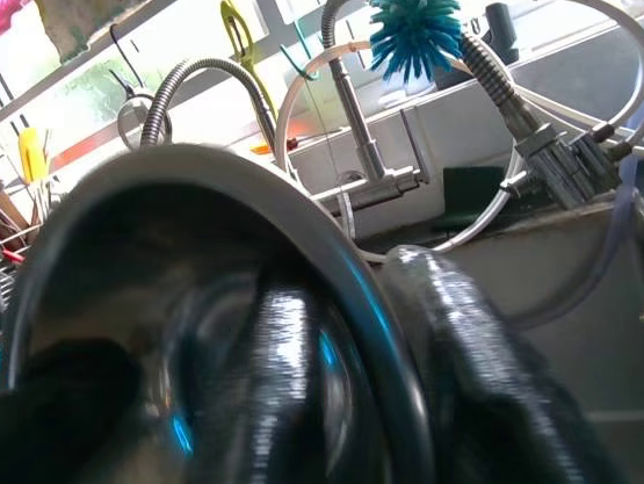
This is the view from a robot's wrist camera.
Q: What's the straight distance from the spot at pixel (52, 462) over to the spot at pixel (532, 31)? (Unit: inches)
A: 20.2
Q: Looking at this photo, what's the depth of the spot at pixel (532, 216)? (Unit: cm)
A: 43.6
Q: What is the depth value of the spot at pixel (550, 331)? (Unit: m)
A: 0.464
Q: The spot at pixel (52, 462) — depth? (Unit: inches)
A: 4.1
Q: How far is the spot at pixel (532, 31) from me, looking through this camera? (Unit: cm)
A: 45.6
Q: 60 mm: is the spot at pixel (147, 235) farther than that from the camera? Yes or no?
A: yes
